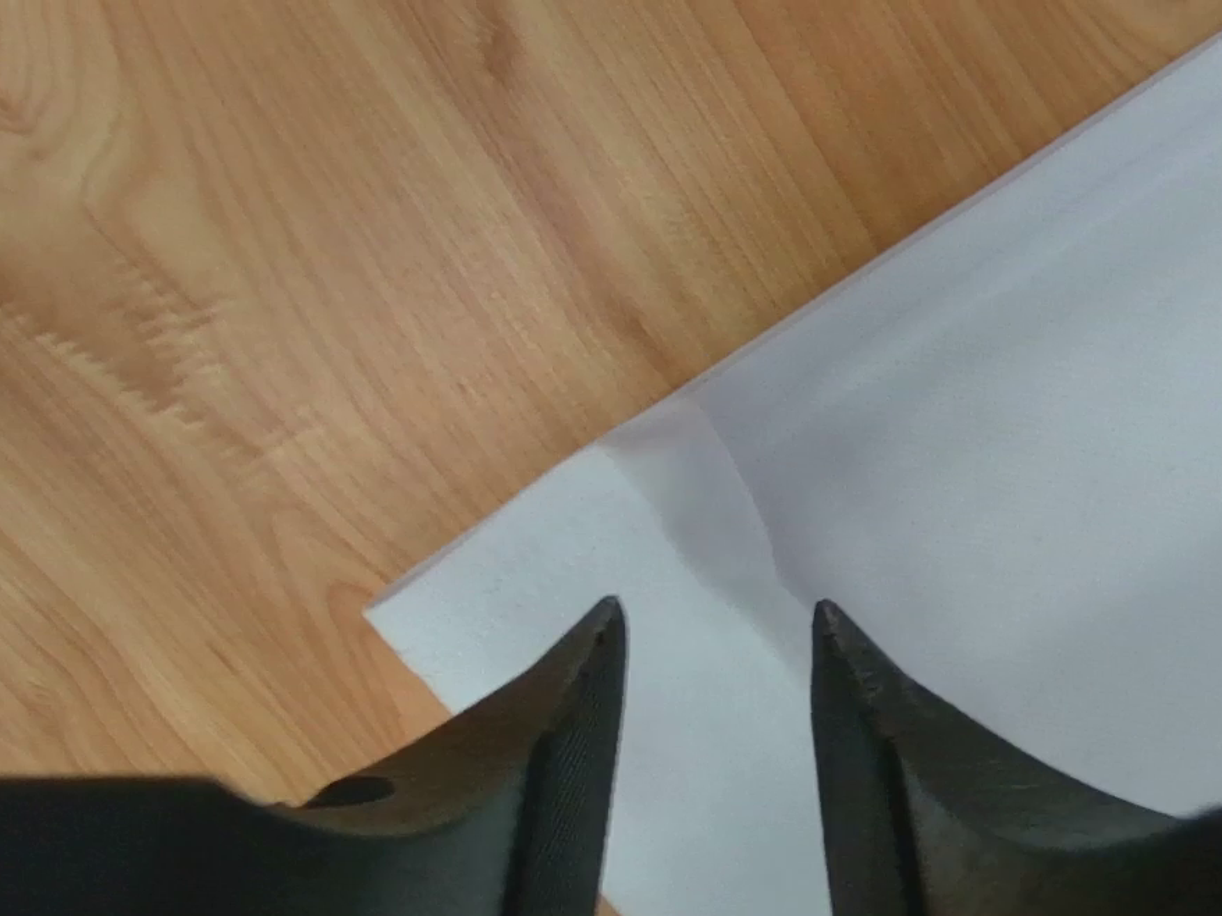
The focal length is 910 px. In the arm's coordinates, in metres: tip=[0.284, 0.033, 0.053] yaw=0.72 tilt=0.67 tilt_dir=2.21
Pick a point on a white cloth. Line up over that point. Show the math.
White cloth: pixel (1162, 443)
Going straight down, the gripper lands at: (704, 554)
Gap right in the image ≈ 0.099 m
Gap up in the image ≈ 0.025 m
Image right, in the arm's axes = (cos(yaw), sin(yaw)) = (cos(0.72), sin(0.72)) = (0.752, 0.659)
Image up, in the arm's axes = (-sin(yaw), cos(yaw)) = (-0.659, 0.752)
Move = gap right * image right + gap up * image up = 0.099 * (0.752, 0.659) + 0.025 * (-0.659, 0.752) = (0.058, 0.084) m
New position = tip + move = (0.284, 0.033) + (0.058, 0.084) = (0.342, 0.117) m
Length of the move = sqrt(0.058^2 + 0.084^2) = 0.102 m
Lined up to begin with (within 0.02 m)? 0.102 >= 0.02, so no
